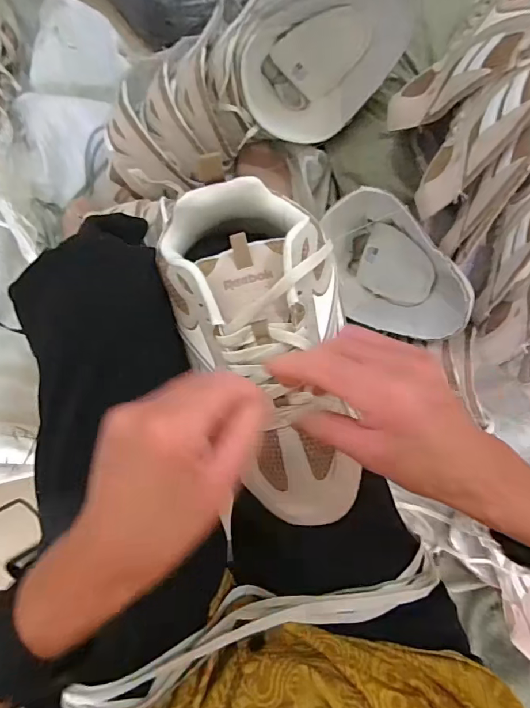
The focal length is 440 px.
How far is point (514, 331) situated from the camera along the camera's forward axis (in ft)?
1.581

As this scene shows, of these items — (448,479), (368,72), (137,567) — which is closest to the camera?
(137,567)

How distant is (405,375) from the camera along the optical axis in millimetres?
215

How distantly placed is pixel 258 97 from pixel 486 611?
2.647 feet

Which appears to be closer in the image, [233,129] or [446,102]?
[446,102]

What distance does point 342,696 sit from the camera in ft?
0.877

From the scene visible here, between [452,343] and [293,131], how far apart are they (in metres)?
0.378

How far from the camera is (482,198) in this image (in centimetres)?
47.0

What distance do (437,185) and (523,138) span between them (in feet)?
0.288

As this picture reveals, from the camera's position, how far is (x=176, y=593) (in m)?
0.520

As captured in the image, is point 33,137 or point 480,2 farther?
point 33,137

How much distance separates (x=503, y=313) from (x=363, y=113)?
34.9cm

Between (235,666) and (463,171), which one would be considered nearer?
(235,666)

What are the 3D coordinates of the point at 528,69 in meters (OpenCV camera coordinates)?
(0.245, -0.263, 0.418)

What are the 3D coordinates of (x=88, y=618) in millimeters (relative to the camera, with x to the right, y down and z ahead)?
(-75, 113, 186)

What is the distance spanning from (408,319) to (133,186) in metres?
0.429

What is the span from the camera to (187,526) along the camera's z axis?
199 mm

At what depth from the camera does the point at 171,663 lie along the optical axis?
0.966 ft

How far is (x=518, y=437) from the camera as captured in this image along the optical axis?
599 millimetres

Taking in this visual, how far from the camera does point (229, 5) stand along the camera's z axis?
27.02 inches

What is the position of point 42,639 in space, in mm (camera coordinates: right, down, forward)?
(-92, 119, 182)

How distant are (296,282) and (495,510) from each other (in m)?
0.173

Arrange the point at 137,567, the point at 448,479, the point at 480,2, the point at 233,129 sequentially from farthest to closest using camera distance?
the point at 233,129 > the point at 480,2 > the point at 448,479 > the point at 137,567
